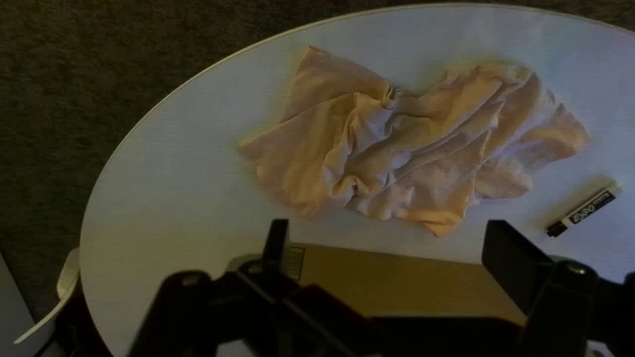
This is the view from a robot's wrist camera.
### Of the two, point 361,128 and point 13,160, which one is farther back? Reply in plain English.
When point 361,128 and point 13,160 are compared by camera distance, the farther is point 13,160.

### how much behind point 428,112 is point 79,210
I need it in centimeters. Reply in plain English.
The extra depth of point 79,210 over point 428,112 is 122.6 cm.

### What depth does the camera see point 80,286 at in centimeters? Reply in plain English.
Point 80,286 appears at a camera distance of 81.6 cm.

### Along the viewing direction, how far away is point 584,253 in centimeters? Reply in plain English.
The estimated depth of point 584,253 from the camera is 59.9 cm.

